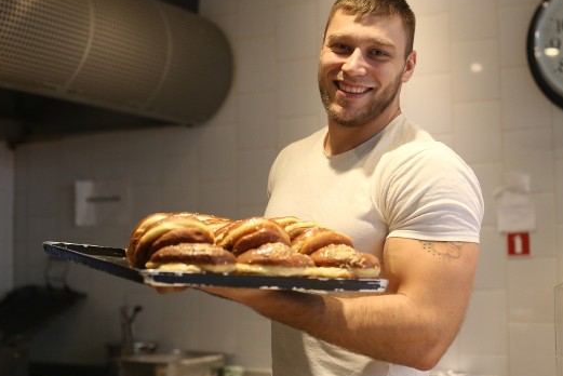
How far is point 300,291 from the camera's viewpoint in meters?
1.40

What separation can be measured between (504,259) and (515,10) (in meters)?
0.91

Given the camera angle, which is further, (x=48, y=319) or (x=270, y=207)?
(x=48, y=319)

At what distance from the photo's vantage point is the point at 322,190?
1.77 m

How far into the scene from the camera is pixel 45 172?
4231 mm

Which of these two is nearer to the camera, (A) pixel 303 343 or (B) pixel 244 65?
(A) pixel 303 343

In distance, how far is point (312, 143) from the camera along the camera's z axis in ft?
6.37

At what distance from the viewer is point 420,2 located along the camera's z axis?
3338mm

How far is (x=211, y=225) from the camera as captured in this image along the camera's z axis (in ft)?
4.81

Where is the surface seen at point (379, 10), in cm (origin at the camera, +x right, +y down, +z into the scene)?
(19, -35, 171)

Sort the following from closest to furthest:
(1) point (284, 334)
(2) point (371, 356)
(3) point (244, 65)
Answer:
1. (2) point (371, 356)
2. (1) point (284, 334)
3. (3) point (244, 65)

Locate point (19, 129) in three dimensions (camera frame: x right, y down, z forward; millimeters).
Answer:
(-1265, -285, 4262)

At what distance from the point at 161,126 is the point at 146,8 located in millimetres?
673

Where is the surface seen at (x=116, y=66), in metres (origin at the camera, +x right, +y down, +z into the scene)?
(-0.60, -0.44, 3.20)

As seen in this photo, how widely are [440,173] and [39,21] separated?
1.73 metres

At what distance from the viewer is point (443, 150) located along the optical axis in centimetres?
163

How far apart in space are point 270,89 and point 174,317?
1.07m

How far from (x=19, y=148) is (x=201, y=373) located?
158 centimetres

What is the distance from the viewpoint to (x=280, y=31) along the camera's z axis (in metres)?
3.64

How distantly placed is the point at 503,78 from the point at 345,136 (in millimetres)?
1563

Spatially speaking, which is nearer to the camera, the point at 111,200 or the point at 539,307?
the point at 539,307

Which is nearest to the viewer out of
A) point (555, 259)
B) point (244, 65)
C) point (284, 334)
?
point (284, 334)

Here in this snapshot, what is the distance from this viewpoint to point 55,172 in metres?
4.20
